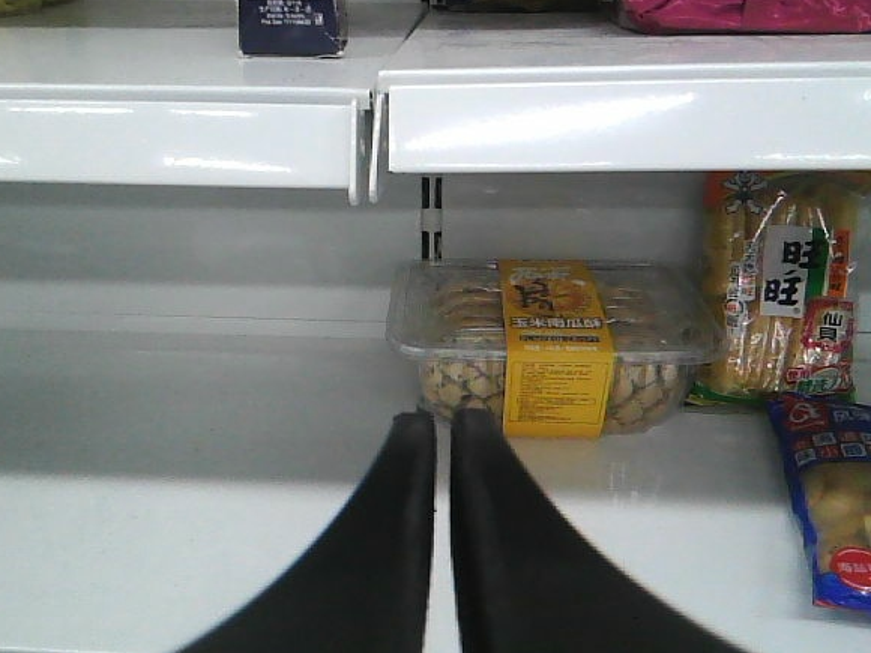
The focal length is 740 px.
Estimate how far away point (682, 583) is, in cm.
45.6
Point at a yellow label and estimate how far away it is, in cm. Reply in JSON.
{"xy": [551, 341], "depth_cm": 52.6}
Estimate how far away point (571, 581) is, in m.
0.071
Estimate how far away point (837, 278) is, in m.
0.583
